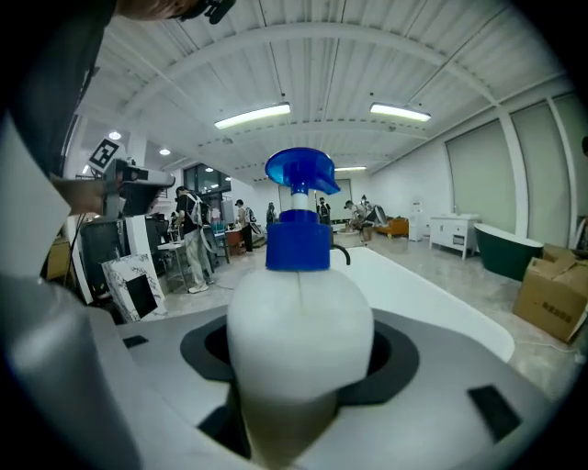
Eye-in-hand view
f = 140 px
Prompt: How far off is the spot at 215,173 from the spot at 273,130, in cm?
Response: Best guess: 624.5cm.

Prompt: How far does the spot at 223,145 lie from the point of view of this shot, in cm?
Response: It's 267.5cm away.

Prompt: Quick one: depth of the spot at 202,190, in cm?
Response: Its depth is about 711.2cm.

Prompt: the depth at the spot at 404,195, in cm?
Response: 371.3cm or so.

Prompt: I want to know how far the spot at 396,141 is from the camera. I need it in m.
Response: Looks like 2.899m.

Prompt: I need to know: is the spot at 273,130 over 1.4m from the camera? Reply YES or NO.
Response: YES

